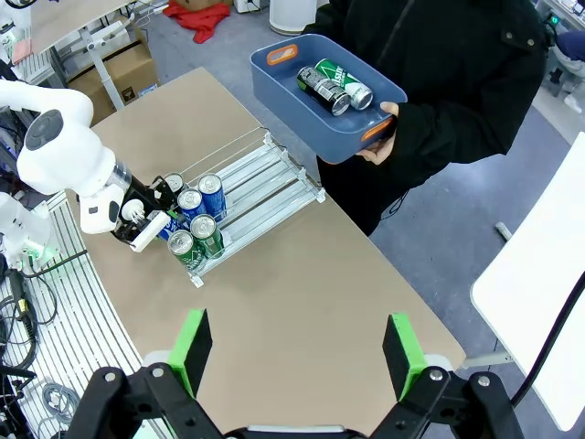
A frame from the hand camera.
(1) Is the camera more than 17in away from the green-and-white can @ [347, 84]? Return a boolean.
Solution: True
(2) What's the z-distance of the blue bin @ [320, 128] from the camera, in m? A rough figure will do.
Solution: 0.53m.
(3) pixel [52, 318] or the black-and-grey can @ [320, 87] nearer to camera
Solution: The black-and-grey can @ [320, 87].
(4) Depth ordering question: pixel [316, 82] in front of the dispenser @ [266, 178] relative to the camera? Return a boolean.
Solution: True
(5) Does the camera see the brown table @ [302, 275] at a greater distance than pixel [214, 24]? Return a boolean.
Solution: False
